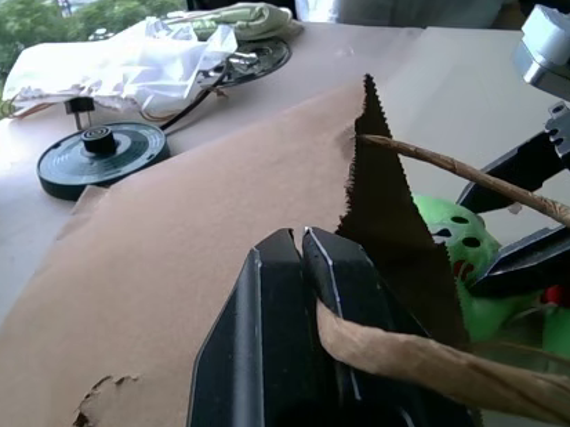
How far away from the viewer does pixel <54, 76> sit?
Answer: 0.58 m.
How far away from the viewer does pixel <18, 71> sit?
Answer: 0.61 m.
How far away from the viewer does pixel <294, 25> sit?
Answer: 0.77 m.
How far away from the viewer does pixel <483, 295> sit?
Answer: 0.26 m.
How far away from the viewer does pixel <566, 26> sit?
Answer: 0.24 m.
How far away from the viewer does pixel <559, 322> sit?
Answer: 0.25 m.
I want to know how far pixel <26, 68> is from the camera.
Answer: 0.61 m.
